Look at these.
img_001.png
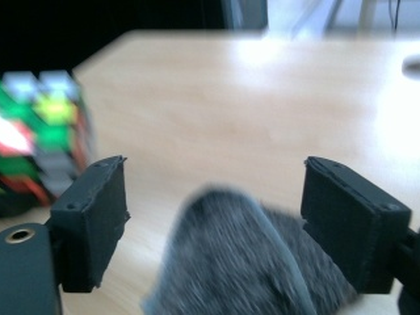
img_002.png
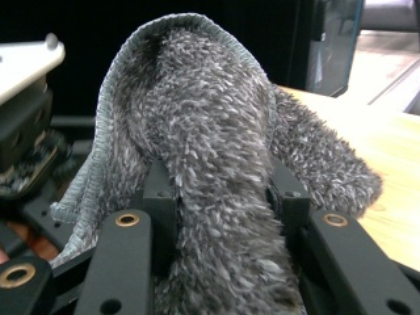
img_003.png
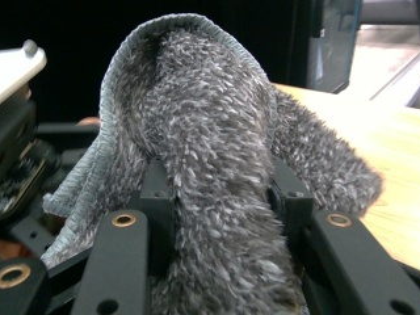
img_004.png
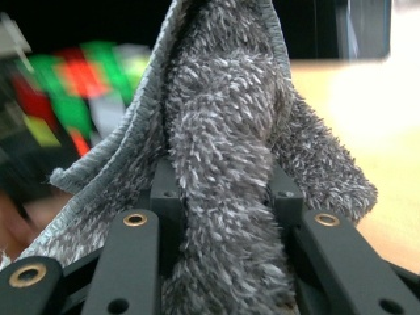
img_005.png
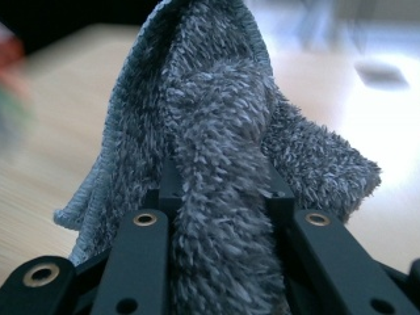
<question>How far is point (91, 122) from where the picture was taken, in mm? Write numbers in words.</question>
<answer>Three hundred sixty-one millimetres.</answer>
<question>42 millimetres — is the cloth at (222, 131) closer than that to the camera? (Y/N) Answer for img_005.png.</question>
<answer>N.</answer>
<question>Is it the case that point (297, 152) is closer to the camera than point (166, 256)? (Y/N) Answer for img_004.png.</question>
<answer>N.</answer>
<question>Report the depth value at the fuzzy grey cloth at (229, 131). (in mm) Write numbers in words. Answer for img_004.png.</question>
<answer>Eighty-seven millimetres.</answer>
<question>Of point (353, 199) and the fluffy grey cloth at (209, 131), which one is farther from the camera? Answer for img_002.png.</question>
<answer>Point (353, 199).</answer>
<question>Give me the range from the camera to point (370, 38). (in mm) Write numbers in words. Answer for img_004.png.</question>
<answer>One thousand six hundred thirty millimetres.</answer>
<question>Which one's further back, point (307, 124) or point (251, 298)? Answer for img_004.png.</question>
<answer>Point (307, 124).</answer>
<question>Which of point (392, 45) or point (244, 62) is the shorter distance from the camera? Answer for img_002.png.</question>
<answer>Point (244, 62).</answer>
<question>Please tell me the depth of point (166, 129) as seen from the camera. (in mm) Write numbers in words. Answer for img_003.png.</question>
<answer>Ninety-two millimetres.</answer>
